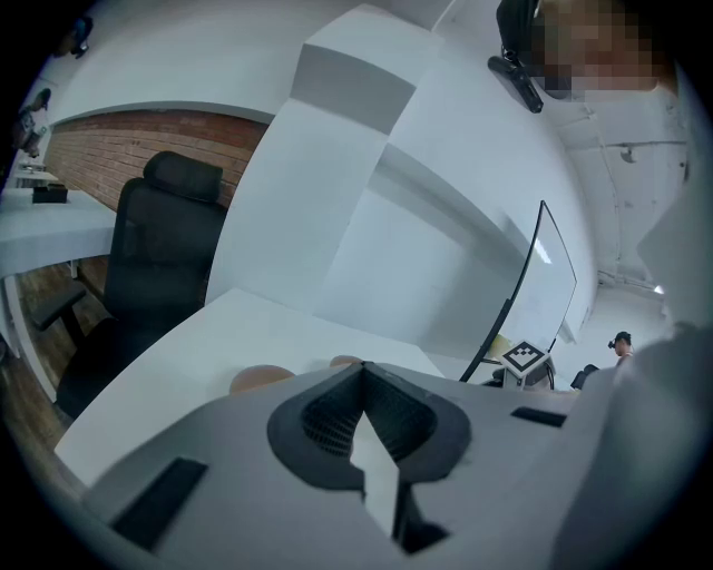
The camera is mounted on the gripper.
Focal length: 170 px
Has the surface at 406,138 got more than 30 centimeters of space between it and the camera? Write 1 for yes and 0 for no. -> 1
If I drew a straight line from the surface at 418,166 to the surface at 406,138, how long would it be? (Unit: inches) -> approximately 4.7 inches
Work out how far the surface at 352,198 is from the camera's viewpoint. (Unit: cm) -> approximately 52.1 centimeters
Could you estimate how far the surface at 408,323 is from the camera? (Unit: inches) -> approximately 34.8 inches
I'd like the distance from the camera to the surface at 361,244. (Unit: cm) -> approximately 73.5 centimeters
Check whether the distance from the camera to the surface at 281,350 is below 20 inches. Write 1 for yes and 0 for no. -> 1
